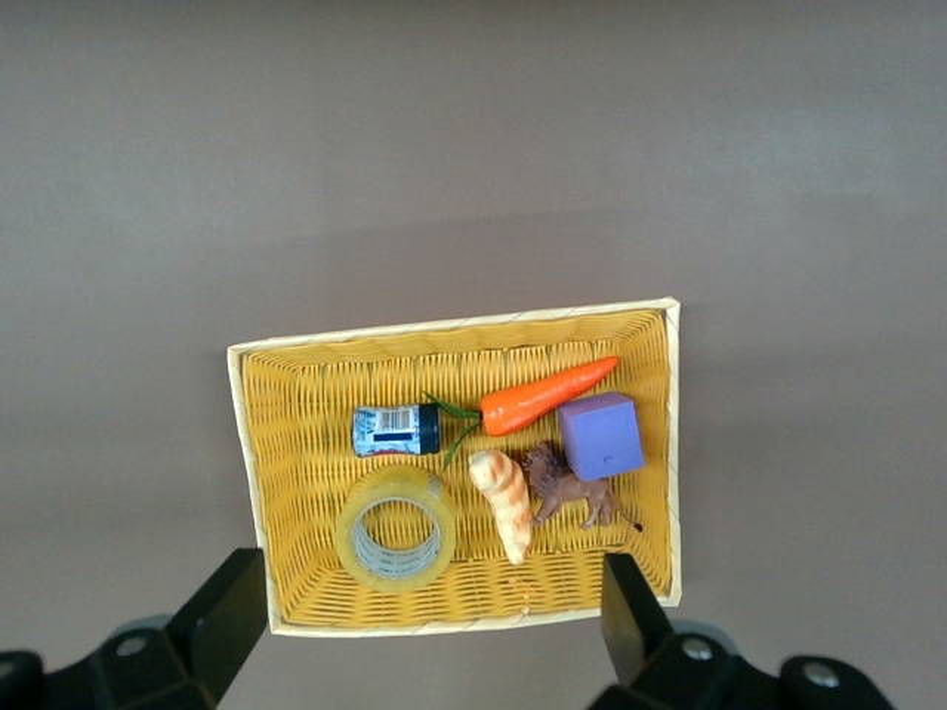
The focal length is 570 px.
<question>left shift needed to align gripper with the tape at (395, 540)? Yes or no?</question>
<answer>yes</answer>
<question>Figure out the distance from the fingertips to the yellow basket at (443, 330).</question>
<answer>Close to 13in.</answer>
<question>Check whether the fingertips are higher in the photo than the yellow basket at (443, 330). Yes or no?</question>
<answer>No.</answer>
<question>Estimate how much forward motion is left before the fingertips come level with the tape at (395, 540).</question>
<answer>16in ahead.</answer>
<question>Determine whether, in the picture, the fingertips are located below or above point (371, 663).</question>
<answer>The fingertips appear above point (371, 663) in the picture.</answer>
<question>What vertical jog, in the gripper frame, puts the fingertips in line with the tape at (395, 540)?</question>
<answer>Go 7in down.</answer>
